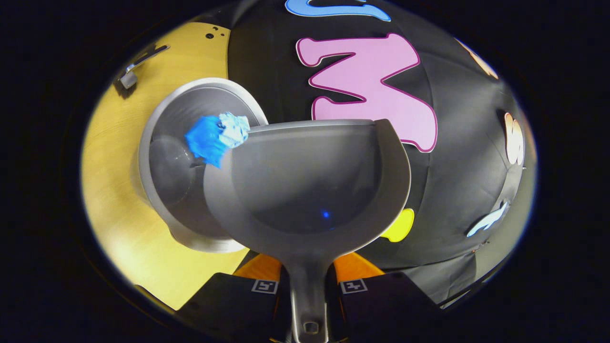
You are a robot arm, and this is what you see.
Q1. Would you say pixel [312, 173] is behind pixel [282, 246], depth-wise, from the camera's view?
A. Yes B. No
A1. A

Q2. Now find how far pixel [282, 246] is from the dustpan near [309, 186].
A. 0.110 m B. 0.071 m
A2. B

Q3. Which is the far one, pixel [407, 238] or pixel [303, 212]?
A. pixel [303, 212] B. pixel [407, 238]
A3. B

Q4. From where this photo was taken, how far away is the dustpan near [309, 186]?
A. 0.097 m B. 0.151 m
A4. B

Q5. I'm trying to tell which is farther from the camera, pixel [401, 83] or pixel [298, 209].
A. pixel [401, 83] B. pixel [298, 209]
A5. A

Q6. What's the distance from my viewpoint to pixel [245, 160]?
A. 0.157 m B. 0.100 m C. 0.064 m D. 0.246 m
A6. A

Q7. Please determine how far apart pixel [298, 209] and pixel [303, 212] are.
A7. 0.007 m.

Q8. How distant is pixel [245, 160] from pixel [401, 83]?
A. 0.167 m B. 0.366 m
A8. B

